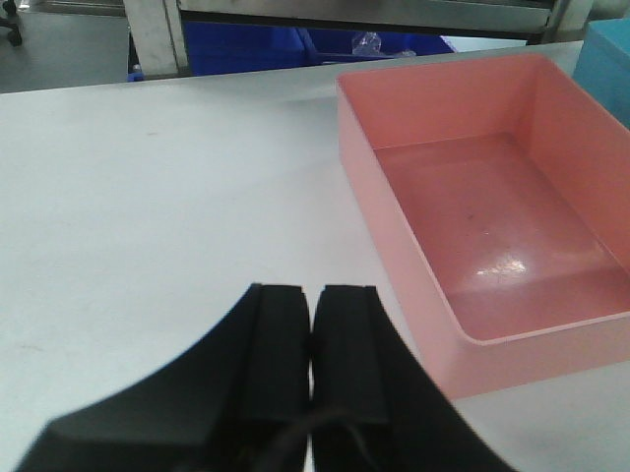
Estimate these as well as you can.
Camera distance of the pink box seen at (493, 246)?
I'd say 44.1 cm.
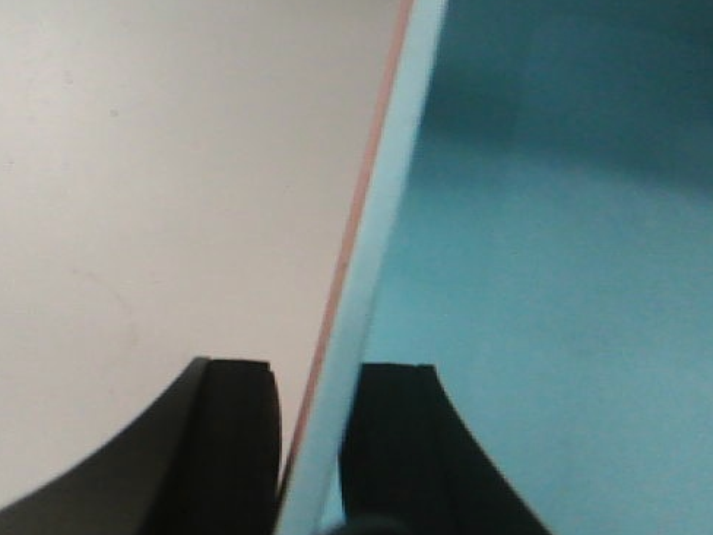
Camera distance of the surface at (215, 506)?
I'd say 8.1 cm.
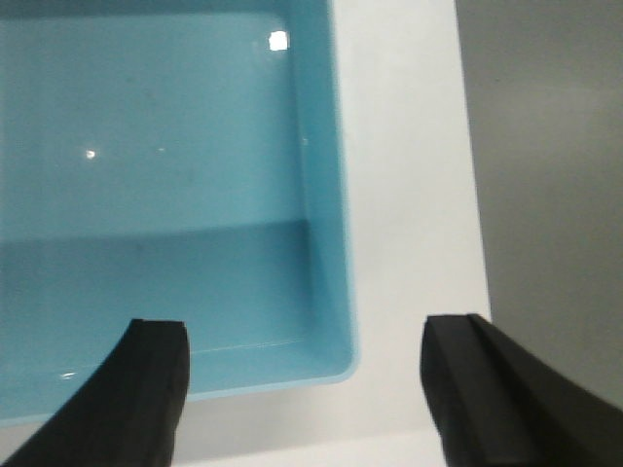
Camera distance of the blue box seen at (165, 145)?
I'd say 34.3 cm.
